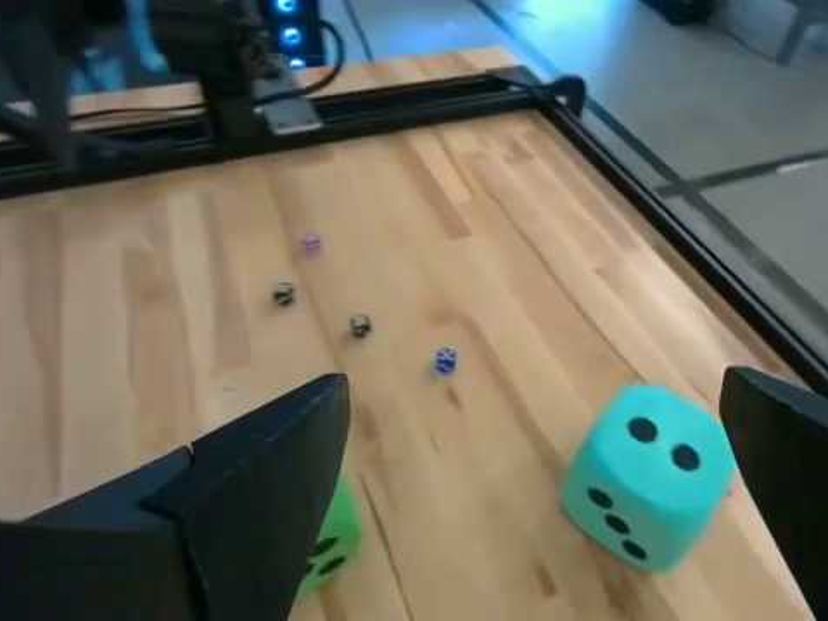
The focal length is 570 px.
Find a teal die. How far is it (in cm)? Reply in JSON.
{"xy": [647, 480], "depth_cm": 31.2}
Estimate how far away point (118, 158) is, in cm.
55.5
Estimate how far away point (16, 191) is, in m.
0.532
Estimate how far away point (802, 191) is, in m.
2.319
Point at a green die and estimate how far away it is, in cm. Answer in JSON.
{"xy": [339, 533], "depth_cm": 29.5}
